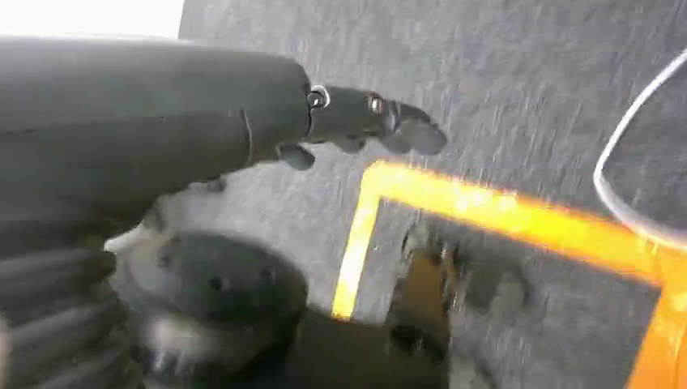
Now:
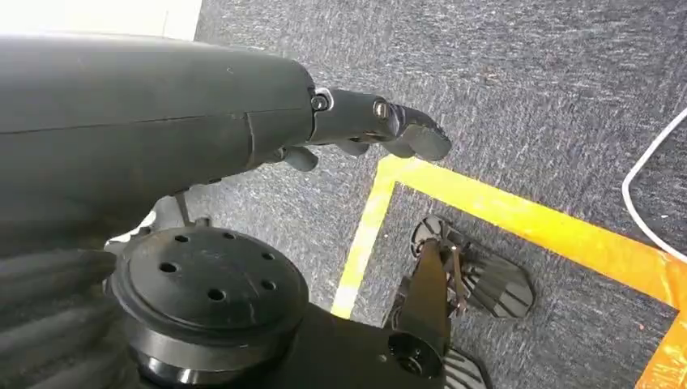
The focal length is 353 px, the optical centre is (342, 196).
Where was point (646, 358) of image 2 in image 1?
[640, 339]
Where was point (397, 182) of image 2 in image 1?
[382, 196]
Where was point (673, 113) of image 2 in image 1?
[630, 102]
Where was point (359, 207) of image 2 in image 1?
[347, 225]
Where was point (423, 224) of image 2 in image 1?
[411, 232]
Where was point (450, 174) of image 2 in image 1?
[434, 181]
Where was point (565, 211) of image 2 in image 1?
[545, 206]
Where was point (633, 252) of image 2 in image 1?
[614, 236]
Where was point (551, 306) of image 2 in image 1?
[544, 300]
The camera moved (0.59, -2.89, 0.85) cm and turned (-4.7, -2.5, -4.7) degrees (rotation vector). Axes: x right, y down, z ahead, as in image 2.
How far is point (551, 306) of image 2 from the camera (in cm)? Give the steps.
Same point in image 1: (544, 300)
Lens distortion: small
With the camera's turn undone = (544, 300) rotated by (4.7, 2.5, 4.7) degrees = (552, 288)
Parallax in y = 288 - 306 = -18 px
Pixels from centre = 288 - 196 = 92 px
Depth = (focal length · move down - pixels from centre · move ahead) / parallax = (353 · (-2.89) - 92 · 0.85) / (-18) = (-1020.17 - 78.2) / (-18) = -1098.37 / (-18) = 61.0 cm
